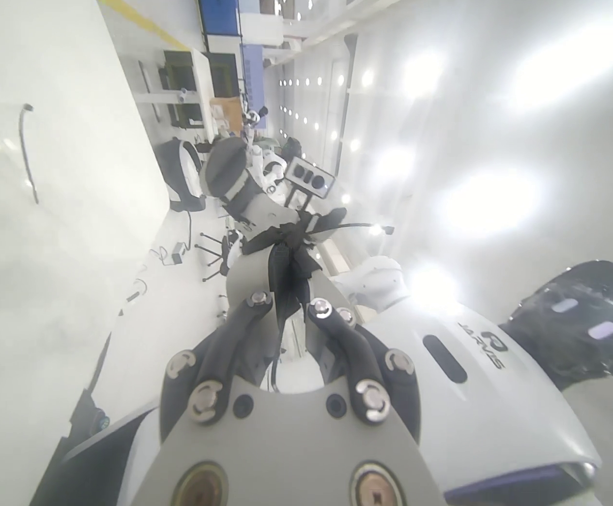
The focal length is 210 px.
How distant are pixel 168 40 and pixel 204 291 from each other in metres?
3.41

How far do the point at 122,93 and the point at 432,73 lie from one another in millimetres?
4809

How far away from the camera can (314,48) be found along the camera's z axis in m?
5.60

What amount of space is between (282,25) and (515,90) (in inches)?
207.67

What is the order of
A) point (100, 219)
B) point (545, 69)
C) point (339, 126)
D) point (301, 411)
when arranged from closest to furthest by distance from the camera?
point (301, 411), point (100, 219), point (545, 69), point (339, 126)

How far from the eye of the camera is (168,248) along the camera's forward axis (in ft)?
7.18

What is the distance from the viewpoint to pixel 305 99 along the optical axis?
20.137 feet

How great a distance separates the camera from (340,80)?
17.150ft

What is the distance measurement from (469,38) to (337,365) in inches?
196.07

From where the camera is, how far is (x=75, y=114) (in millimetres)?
294

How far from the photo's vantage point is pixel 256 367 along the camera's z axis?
0.09 m

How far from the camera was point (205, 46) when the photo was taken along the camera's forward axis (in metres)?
4.70

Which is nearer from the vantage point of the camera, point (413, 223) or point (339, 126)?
point (413, 223)

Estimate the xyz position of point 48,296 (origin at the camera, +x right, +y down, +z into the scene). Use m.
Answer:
(-0.285, 0.047, 0.224)

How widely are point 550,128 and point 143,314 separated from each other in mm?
4803

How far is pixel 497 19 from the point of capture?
2.97m

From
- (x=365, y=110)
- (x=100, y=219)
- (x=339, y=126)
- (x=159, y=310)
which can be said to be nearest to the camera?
(x=100, y=219)

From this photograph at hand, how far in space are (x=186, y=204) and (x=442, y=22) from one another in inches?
183.41

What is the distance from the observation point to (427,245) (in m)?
4.23

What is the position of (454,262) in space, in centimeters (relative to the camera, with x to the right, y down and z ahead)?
(255.4, 16.7, 389.4)

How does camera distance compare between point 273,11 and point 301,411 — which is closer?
point 301,411

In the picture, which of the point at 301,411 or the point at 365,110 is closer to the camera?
the point at 301,411

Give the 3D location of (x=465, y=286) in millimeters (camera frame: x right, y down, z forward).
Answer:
(2672, 573, 3812)
